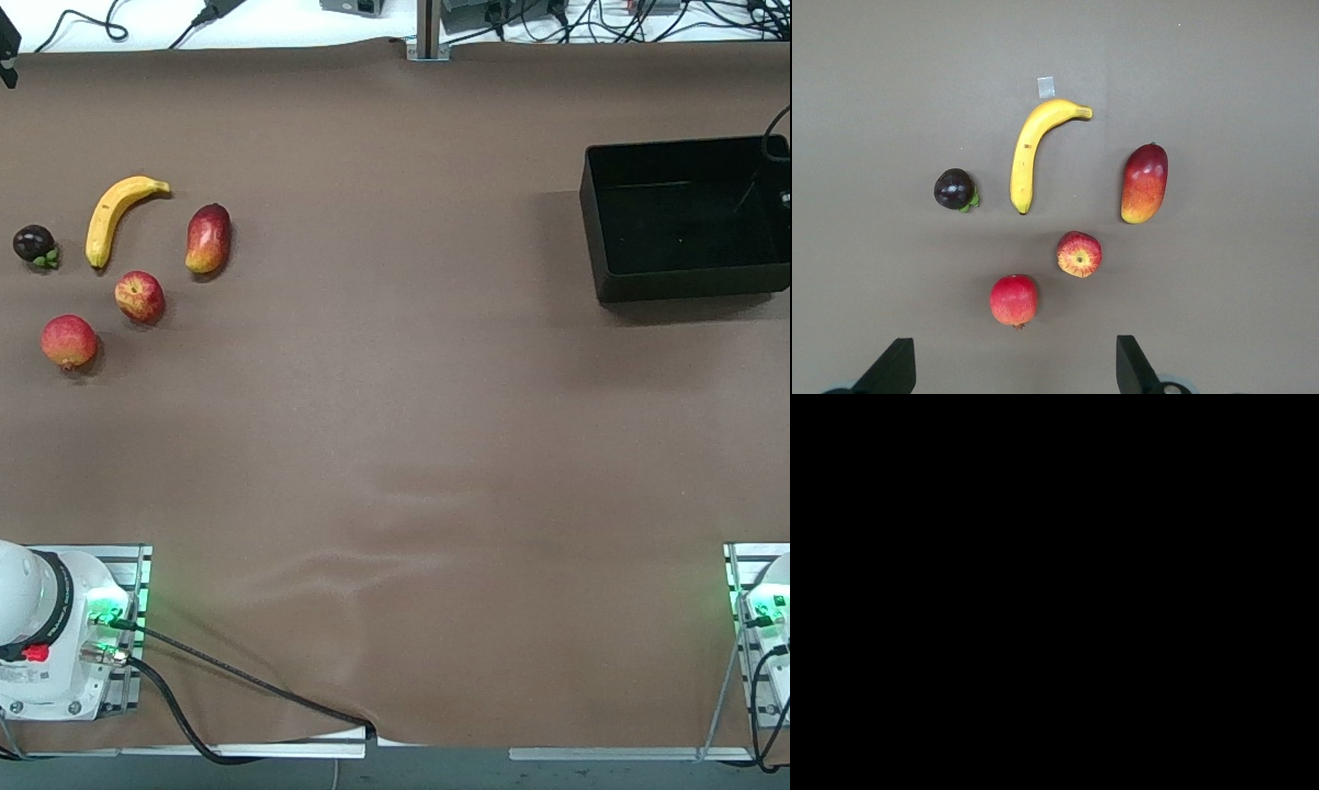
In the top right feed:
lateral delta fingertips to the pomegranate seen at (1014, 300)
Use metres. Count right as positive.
-0.029
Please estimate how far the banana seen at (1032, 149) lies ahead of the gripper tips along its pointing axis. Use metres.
0.355
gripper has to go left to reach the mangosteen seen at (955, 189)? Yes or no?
yes
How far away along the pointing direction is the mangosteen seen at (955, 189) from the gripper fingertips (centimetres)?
34.7
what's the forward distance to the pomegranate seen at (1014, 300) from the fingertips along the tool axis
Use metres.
0.349
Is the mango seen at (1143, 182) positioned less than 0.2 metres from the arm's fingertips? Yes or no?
no
